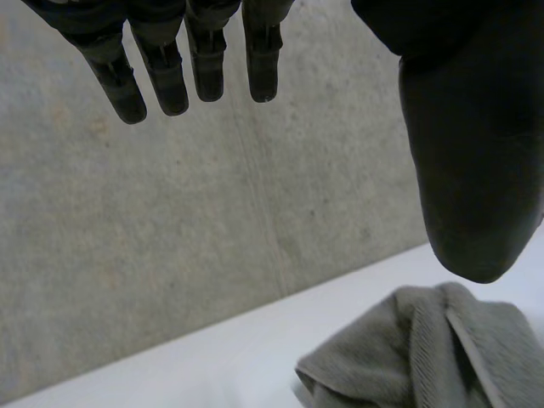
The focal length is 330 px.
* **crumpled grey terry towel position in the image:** column 424, row 356
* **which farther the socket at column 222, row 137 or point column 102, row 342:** not in view
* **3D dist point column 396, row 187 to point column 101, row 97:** 25 inches
